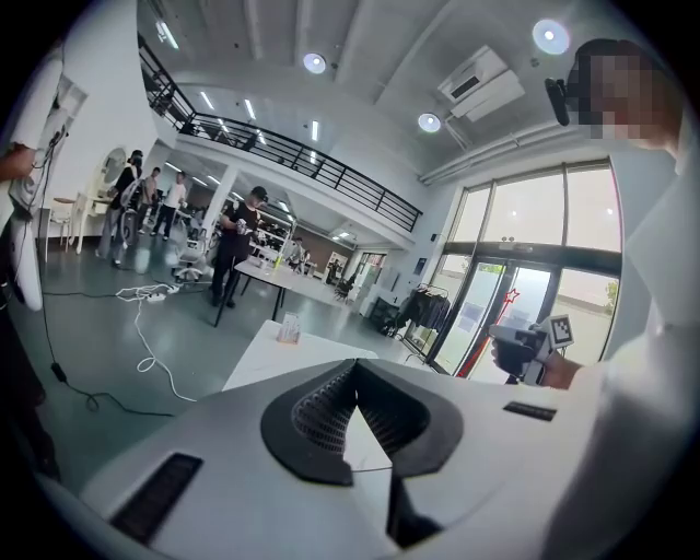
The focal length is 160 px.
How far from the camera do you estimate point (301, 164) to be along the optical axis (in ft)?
13.126

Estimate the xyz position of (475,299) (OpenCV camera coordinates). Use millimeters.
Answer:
(2348, 374, 2720)

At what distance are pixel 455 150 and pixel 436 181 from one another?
1169 mm

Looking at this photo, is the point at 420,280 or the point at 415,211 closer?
the point at 420,280

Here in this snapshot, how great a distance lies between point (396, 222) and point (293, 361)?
488.2cm

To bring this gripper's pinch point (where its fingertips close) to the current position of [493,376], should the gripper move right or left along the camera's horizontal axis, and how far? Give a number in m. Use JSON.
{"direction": "right", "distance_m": 2.159}

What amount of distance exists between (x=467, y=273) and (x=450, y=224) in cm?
152.3

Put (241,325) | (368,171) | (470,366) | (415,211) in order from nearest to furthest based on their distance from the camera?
(241,325) < (470,366) < (368,171) < (415,211)

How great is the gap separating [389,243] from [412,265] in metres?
1.595

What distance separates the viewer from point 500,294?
2.241m

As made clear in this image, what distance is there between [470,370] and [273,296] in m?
3.952

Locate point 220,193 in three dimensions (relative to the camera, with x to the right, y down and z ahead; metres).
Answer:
(-3.370, -2.225, 3.305)

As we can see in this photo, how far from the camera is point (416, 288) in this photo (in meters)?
3.873

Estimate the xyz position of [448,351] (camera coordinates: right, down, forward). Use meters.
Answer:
(1.885, 1.403, 2.801)

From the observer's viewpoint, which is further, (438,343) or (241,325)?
(438,343)

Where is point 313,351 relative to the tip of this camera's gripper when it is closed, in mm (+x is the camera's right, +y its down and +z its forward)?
(-198, 304, 660)

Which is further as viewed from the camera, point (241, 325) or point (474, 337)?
point (474, 337)

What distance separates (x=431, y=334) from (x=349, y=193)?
164.77 inches

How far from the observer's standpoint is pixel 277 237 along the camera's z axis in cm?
390.8

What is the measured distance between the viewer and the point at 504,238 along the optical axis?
2418 millimetres

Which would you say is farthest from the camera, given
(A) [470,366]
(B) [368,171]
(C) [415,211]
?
(C) [415,211]

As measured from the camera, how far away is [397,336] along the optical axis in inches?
157.43

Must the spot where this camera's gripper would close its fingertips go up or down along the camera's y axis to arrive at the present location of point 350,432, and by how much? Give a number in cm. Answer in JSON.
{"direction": "down", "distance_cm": 40.0}

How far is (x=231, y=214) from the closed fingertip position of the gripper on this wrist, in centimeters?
240.3

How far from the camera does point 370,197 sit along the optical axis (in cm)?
445.7

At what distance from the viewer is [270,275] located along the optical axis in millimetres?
1840

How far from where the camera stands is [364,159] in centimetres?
427.6
